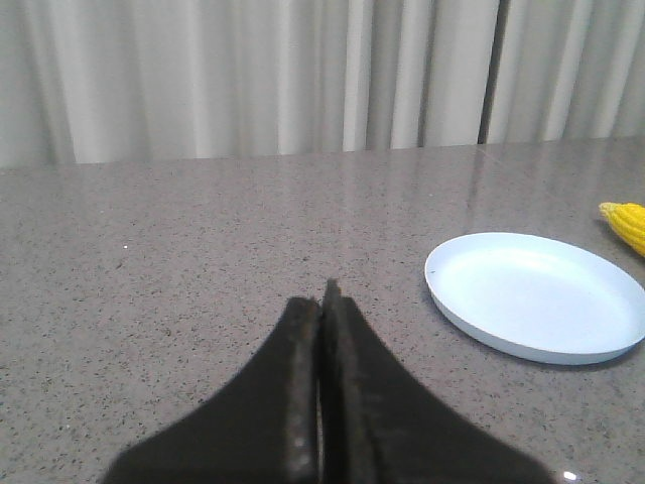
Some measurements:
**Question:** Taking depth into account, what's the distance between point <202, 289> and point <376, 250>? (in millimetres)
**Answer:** 182 millimetres.

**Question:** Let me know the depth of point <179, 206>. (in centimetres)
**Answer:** 61.7 centimetres.

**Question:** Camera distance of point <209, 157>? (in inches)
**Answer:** 30.8 inches.

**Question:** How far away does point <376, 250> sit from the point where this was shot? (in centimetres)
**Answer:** 51.9 centimetres.

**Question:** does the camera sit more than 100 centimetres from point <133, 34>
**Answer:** No.

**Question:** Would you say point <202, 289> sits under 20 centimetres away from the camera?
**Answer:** No.

